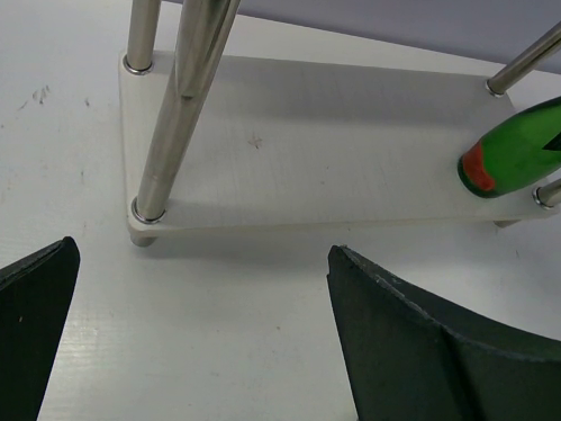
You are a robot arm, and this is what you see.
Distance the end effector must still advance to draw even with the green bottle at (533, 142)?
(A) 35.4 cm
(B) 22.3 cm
(B) 22.3 cm
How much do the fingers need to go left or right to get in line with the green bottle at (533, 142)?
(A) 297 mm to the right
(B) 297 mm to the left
(A) 297 mm to the right
